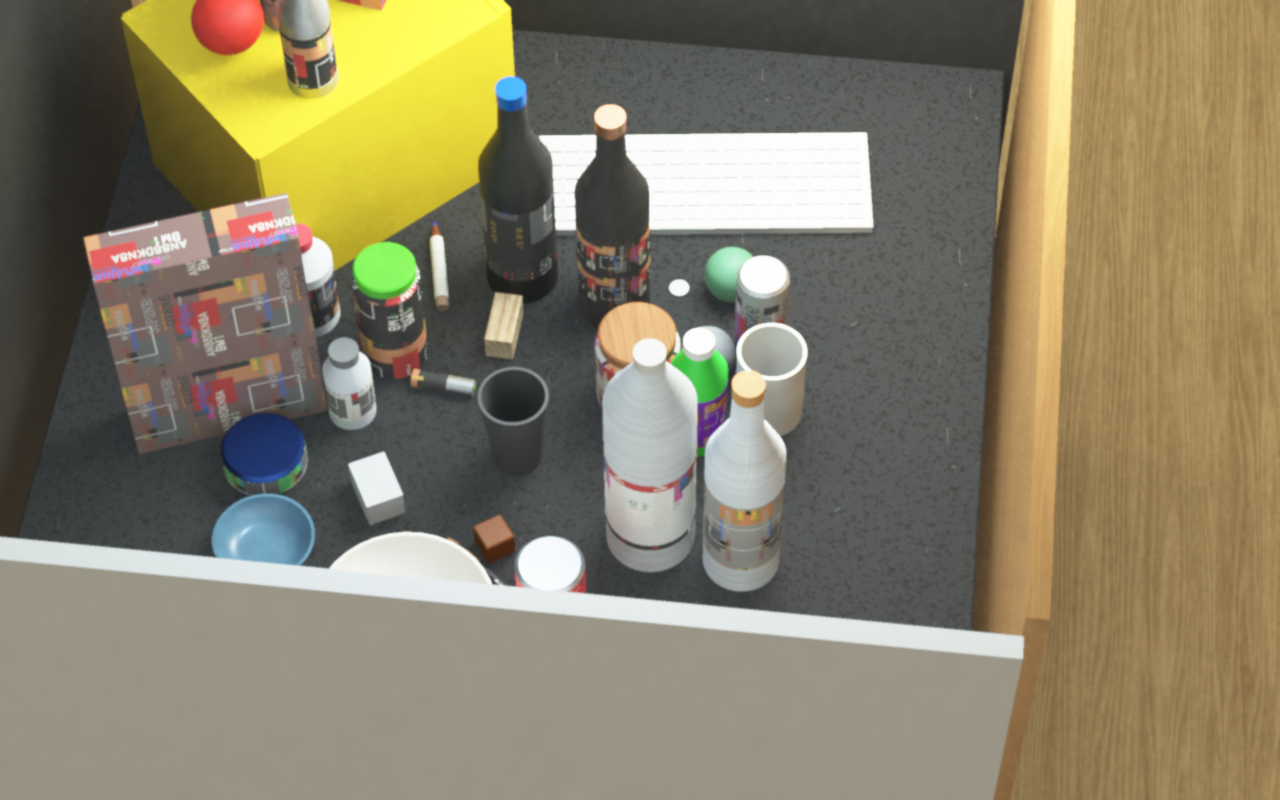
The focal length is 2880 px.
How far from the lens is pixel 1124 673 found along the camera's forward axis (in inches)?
140.26

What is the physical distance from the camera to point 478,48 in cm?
296.4

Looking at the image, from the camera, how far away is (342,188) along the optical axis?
9.750 ft

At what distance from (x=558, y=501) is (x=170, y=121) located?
0.578 m

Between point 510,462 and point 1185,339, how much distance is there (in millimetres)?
1300

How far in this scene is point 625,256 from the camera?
2.912 m

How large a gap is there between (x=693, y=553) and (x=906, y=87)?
2.145 feet

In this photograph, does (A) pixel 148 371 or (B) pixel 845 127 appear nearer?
(A) pixel 148 371

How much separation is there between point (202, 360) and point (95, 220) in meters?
0.481

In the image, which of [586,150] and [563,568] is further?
[586,150]

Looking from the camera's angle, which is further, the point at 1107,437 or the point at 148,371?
the point at 1107,437

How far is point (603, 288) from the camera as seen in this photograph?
2.955 meters

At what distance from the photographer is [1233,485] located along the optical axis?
12.202 ft

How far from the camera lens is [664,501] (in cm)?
274.5

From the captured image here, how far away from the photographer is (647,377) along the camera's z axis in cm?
262.3

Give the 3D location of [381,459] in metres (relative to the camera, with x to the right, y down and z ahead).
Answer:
(-0.259, 0.060, 2.884)

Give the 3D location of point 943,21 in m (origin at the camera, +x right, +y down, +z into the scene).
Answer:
(0.333, -0.415, 3.162)
